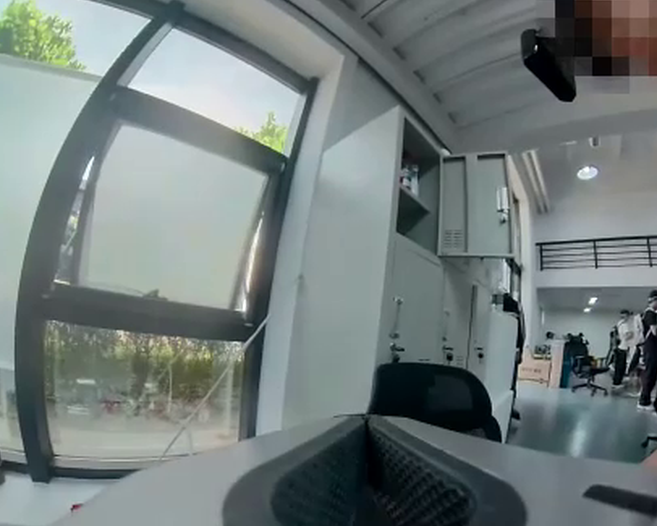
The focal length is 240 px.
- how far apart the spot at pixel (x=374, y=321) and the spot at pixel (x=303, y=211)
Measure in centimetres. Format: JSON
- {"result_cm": 65.8}
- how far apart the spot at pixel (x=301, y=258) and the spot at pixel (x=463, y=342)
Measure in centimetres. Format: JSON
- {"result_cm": 75.7}
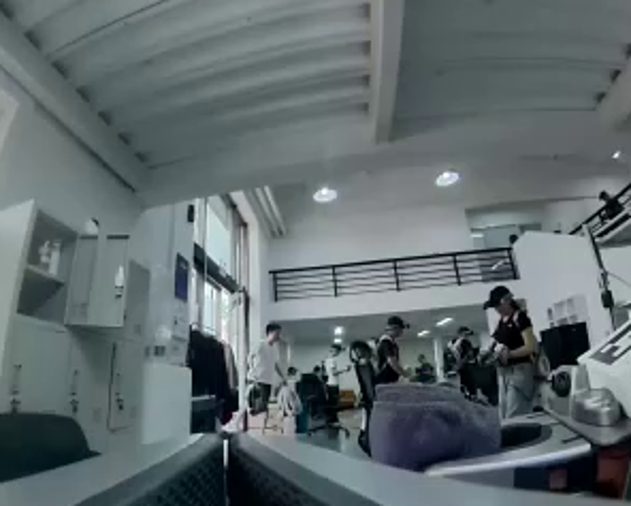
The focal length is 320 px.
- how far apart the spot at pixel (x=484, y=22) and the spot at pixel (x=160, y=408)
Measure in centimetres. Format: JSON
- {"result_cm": 309.6}
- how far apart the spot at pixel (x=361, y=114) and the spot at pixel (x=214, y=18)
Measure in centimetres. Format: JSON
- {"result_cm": 127.9}
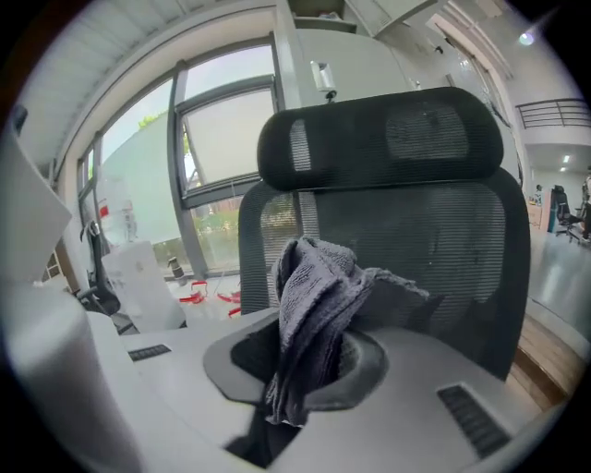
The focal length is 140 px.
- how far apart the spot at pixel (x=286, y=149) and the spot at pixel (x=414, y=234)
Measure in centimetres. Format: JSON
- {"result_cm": 22.2}
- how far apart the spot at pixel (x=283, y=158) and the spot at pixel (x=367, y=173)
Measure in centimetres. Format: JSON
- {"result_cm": 12.6}
